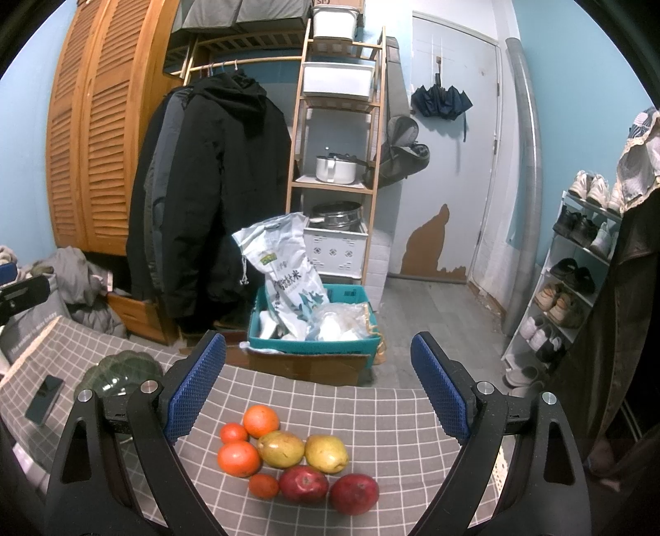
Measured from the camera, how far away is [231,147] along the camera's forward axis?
0.649 meters

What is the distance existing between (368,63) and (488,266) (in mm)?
1526

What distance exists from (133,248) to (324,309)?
650 millimetres

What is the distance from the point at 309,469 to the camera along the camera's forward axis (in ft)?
0.913

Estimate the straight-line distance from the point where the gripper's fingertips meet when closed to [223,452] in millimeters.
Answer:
312

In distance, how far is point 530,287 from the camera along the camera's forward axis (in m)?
1.080

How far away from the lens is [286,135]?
945 millimetres

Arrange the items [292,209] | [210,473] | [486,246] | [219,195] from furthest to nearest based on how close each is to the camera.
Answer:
[486,246] > [292,209] > [219,195] > [210,473]

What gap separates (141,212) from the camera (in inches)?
25.21

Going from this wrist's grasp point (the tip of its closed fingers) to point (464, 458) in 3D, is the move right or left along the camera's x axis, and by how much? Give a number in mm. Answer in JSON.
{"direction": "right", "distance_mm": 36}

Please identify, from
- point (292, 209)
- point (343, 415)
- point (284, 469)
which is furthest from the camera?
point (292, 209)

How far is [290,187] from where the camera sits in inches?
32.44

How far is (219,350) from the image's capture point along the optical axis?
0.101 meters

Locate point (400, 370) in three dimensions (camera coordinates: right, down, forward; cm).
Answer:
(35.0, 44.5, 99.8)

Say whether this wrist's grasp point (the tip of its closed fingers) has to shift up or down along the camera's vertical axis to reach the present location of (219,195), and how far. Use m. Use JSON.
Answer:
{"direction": "up", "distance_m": 0.237}

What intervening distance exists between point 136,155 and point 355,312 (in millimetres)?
847

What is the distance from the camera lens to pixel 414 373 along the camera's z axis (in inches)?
38.40

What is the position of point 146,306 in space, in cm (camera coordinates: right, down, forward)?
(-70.7, 16.4, 86.3)

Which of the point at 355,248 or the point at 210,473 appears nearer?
the point at 210,473

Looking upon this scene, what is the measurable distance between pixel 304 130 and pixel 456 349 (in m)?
1.280

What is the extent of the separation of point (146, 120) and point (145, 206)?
318mm

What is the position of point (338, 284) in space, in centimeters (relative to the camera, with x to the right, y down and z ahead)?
(6.6, 6.0, 86.6)

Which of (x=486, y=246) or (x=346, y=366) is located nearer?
(x=346, y=366)

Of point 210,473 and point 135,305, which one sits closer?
point 210,473

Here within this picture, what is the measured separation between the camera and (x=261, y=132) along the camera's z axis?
81.6 centimetres

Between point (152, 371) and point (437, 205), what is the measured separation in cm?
174.7

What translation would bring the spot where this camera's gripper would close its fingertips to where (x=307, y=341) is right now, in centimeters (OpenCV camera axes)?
(-3.0, 15.2, 50.1)
